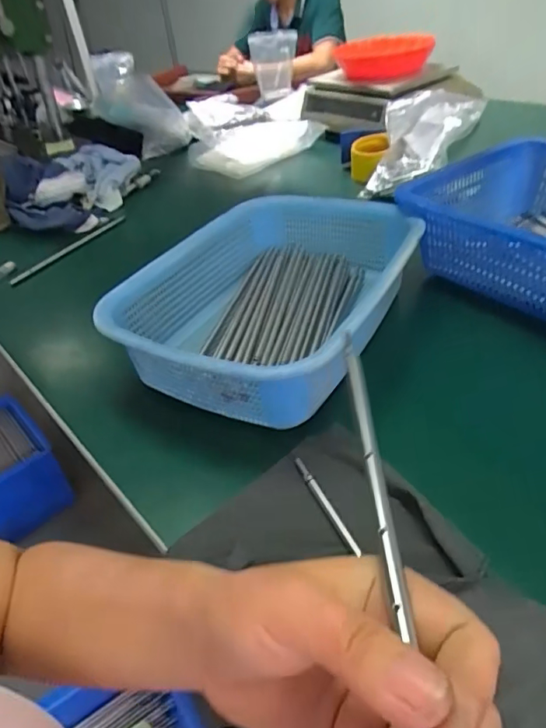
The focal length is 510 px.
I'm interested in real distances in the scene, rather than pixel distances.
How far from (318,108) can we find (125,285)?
0.70m

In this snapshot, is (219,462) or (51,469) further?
(51,469)

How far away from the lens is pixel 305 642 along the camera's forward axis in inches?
6.16

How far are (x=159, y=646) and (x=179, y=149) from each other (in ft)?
3.32

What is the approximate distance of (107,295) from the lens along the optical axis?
0.48m

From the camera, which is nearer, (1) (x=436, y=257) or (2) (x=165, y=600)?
(2) (x=165, y=600)

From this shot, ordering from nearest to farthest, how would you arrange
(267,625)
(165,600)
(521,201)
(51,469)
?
1. (267,625)
2. (165,600)
3. (521,201)
4. (51,469)

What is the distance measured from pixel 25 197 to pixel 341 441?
73.8 centimetres

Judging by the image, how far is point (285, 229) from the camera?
65.9cm

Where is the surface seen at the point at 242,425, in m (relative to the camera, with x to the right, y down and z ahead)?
(-0.028, 0.056, 0.466)

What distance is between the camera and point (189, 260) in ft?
1.94

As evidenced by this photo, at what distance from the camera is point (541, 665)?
0.940 feet

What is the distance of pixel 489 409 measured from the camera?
514 mm

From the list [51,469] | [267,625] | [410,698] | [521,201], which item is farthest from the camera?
[51,469]

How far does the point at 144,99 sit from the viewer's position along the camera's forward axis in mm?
964

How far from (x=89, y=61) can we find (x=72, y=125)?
151mm

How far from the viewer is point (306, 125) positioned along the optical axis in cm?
103.3

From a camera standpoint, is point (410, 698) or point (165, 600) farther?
point (165, 600)

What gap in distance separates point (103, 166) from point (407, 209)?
25.11 inches

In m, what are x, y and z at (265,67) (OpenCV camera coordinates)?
(-0.019, -0.781, 1.343)

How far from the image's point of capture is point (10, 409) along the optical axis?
1241 millimetres

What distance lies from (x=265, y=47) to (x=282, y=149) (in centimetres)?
36.4

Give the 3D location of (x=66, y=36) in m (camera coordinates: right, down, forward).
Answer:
(-0.511, -0.809, 1.261)
